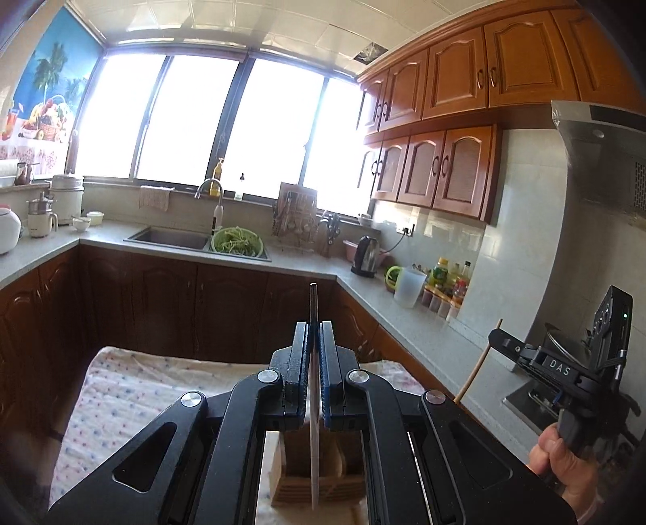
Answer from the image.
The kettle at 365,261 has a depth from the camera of 1.4 m.
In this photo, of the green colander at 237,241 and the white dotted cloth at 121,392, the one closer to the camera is the white dotted cloth.
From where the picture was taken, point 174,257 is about 1.0 m away.
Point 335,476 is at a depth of 0.2 m.
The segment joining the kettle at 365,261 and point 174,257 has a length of 1.0 m.
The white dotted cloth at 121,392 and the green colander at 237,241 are 1.1 m apart.
